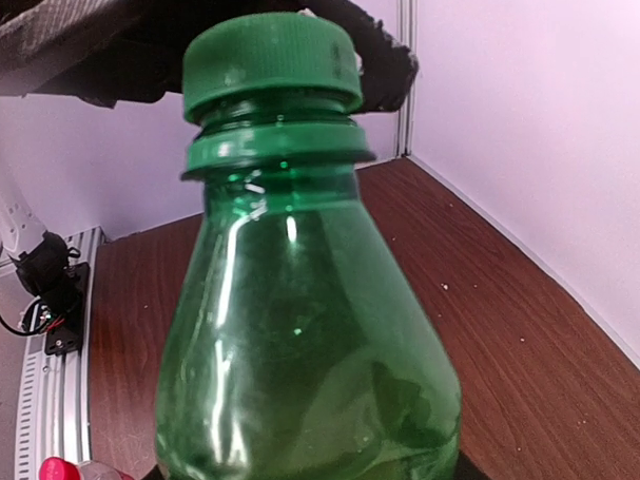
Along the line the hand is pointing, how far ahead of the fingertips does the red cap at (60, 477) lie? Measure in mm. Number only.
26
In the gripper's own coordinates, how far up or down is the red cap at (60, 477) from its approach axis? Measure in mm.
down 137
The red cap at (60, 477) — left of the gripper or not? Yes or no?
yes
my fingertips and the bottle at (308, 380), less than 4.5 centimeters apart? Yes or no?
no
